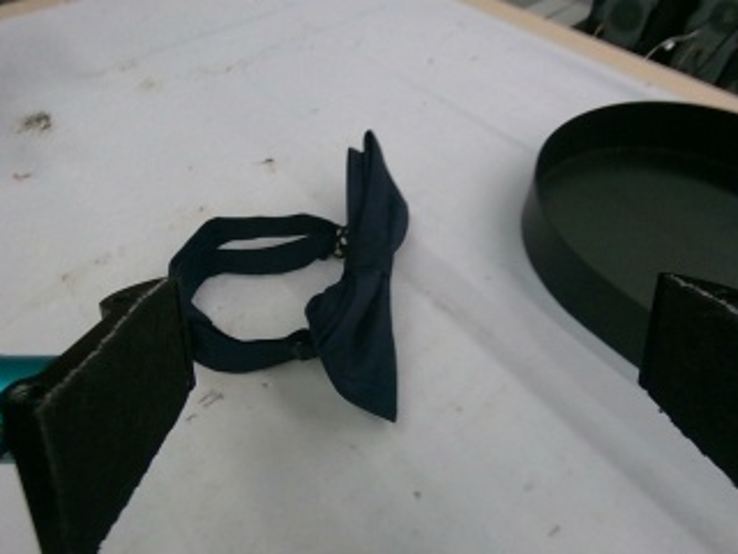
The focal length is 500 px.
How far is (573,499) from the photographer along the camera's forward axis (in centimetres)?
16.5

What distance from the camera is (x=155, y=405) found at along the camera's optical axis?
79 mm

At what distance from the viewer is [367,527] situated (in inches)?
6.27

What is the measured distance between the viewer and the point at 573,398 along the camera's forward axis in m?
0.189

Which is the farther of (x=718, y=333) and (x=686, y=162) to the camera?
(x=686, y=162)

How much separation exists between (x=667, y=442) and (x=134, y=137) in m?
0.309

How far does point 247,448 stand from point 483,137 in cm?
21.8

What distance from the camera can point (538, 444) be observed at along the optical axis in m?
0.177

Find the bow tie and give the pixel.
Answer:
(365, 278)

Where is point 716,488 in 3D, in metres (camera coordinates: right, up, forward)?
(0.116, -0.070, 0.168)

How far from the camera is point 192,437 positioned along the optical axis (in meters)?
0.178

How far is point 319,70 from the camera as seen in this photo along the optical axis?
35.1cm

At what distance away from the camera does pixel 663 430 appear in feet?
0.592

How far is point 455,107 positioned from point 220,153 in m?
0.149

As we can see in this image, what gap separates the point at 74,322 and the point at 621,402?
0.727 ft

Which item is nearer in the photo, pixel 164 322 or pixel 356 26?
pixel 164 322

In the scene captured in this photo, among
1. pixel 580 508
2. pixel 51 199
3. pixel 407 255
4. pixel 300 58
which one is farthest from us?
pixel 300 58

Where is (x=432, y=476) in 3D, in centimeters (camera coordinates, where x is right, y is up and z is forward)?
(2.1, -6.7, 17.0)
